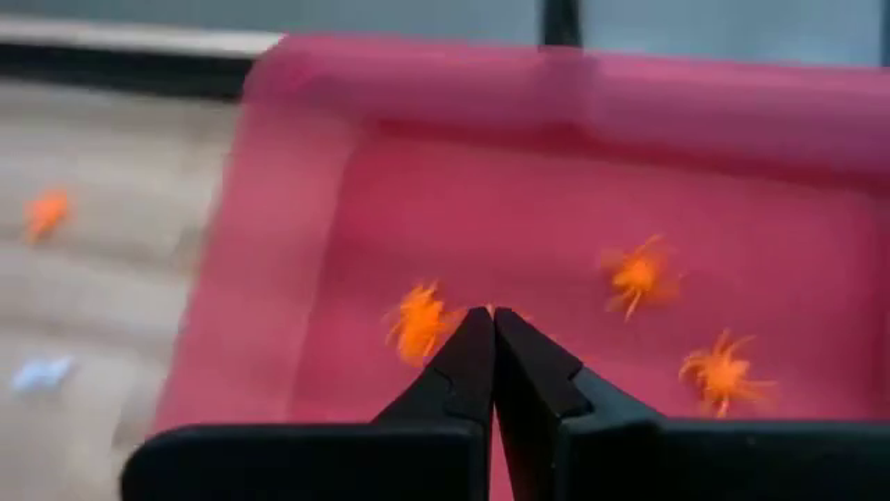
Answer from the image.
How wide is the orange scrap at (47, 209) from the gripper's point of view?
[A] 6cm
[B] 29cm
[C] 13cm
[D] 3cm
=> D
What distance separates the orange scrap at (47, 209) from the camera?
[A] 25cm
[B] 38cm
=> A
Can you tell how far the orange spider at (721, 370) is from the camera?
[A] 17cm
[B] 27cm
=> A
